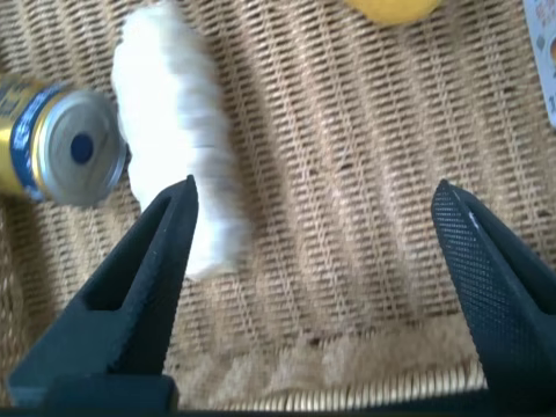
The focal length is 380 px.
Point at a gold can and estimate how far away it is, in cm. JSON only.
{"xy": [19, 137], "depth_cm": 17.7}
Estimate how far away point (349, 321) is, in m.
0.215
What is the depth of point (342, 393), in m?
0.155
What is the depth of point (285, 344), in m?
0.221
